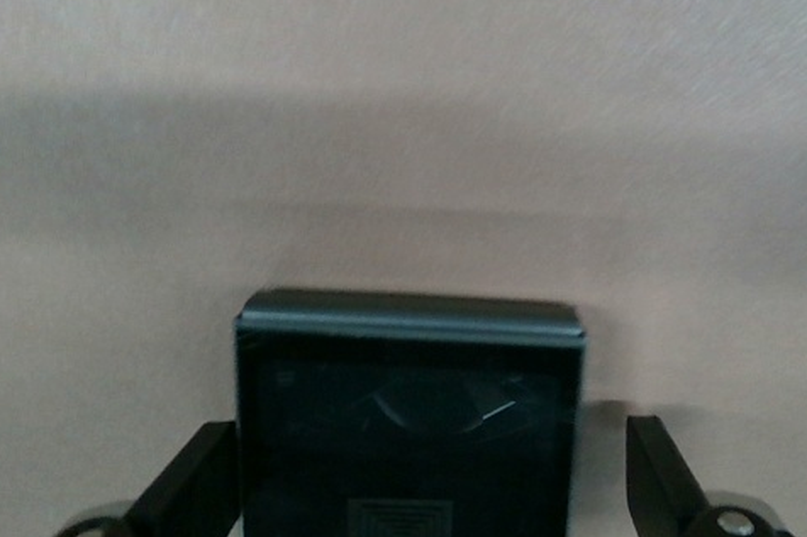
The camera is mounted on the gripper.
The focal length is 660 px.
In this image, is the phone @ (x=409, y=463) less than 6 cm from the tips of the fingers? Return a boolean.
True
